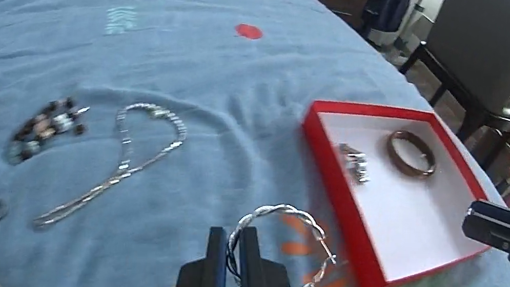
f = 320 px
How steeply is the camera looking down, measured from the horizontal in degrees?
About 43 deg

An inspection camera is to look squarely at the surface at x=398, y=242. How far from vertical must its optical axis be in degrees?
About 3 deg

